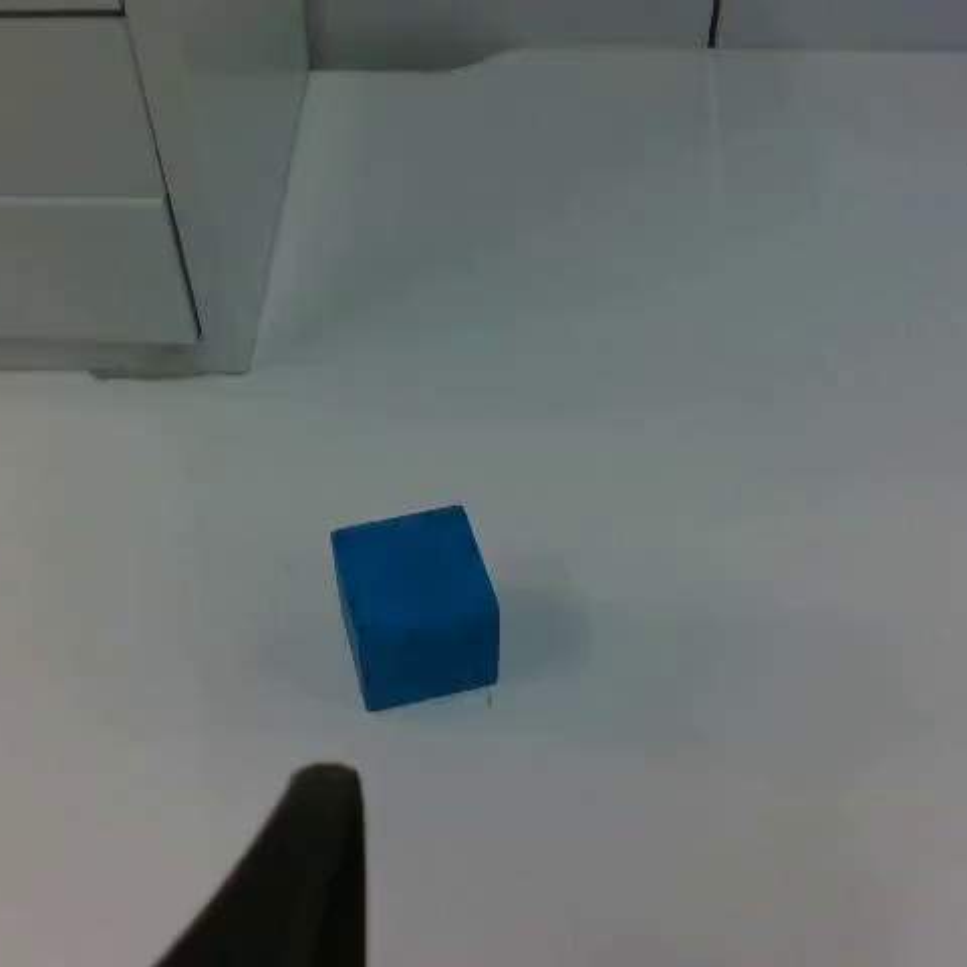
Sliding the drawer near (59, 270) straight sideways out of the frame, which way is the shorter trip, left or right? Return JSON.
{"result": "left"}
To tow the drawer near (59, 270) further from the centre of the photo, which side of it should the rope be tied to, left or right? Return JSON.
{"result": "left"}
